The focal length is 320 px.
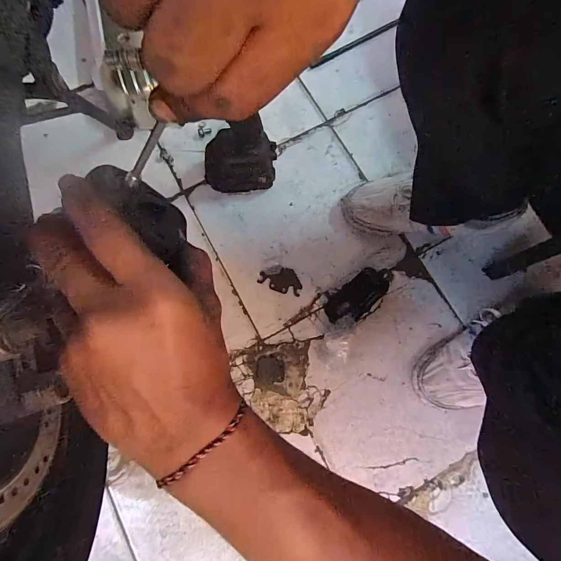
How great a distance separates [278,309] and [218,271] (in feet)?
0.406

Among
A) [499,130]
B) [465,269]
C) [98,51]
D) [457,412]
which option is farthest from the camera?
[98,51]

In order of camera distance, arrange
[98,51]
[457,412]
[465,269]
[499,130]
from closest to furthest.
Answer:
[499,130], [457,412], [465,269], [98,51]

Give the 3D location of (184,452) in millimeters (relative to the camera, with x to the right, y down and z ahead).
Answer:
(-47, 84, 158)

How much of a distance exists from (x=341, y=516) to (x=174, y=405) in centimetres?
10.3

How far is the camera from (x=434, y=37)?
0.873 feet

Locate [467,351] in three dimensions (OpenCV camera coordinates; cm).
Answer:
(27.2, 10.3, 47.0)

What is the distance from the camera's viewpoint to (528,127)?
1.085 feet

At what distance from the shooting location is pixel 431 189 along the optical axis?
419 millimetres

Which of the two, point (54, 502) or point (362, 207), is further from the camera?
point (362, 207)

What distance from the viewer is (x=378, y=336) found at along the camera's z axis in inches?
20.75

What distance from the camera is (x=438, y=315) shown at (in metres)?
0.535

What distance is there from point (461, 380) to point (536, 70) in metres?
0.384

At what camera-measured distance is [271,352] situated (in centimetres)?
51.7

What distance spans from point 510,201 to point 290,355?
1.203 ft

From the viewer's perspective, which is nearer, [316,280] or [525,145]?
[525,145]

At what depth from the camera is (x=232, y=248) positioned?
22.08 inches

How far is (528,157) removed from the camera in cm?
35.1

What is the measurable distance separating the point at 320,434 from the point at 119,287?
442mm

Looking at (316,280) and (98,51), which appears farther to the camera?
(98,51)

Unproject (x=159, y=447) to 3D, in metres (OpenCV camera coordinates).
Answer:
(-0.058, 0.081, 0.156)

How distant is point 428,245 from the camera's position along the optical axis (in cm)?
55.7

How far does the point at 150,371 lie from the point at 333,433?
0.426m
